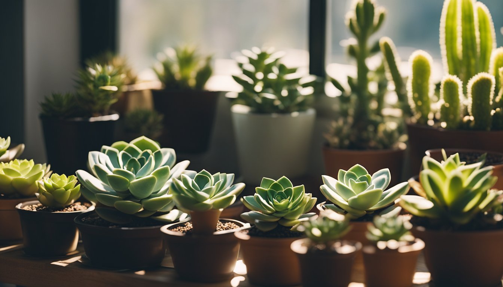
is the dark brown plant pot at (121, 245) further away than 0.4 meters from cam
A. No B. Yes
B
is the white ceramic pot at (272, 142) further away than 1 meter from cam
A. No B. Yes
B
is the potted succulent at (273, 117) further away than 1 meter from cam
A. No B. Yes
B
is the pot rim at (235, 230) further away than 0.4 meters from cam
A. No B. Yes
B
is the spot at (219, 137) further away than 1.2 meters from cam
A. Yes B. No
A
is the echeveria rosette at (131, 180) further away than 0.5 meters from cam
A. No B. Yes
B
